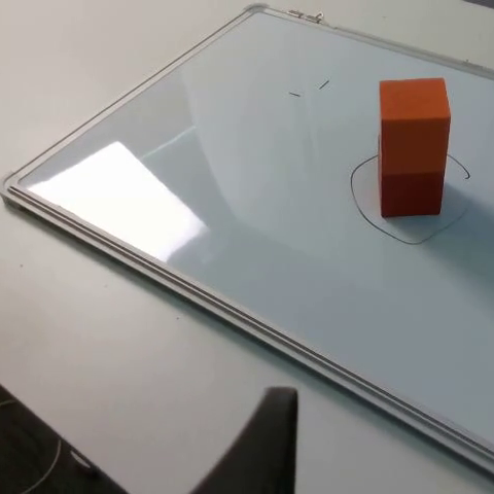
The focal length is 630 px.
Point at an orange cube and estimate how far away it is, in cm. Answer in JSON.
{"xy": [416, 113], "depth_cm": 44.6}
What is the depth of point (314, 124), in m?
0.618
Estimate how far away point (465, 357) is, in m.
0.432
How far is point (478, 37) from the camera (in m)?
0.717
